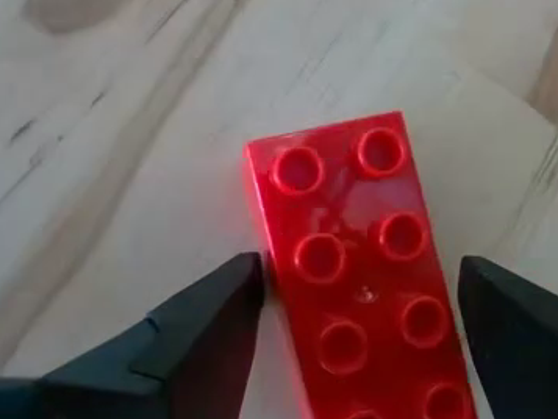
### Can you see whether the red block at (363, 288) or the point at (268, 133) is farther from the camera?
The point at (268, 133)

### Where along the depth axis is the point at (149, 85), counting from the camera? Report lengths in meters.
Approx. 0.106 m

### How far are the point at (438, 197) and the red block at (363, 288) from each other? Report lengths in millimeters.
Approx. 38 mm

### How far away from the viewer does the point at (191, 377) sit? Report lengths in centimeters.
Approx. 6.6 cm

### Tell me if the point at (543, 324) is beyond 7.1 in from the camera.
No

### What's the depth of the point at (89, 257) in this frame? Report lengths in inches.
Approx. 4.1 in

